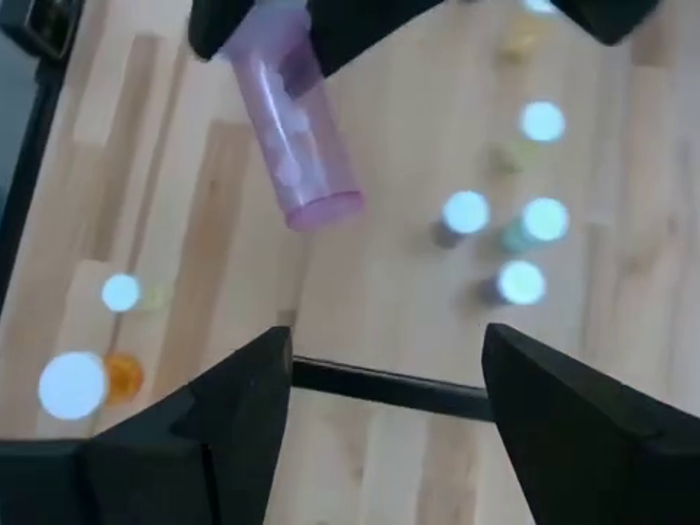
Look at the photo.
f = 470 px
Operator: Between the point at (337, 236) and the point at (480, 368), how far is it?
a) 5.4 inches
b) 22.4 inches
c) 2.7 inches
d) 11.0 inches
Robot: a
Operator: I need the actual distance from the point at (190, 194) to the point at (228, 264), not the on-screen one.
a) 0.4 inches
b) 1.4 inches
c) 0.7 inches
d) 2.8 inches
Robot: d
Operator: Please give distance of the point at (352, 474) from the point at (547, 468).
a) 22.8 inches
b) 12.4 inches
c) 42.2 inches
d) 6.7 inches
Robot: b
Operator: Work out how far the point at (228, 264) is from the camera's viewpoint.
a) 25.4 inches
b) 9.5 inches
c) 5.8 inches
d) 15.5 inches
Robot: d
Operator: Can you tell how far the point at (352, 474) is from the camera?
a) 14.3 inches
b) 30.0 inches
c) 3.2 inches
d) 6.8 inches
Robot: a
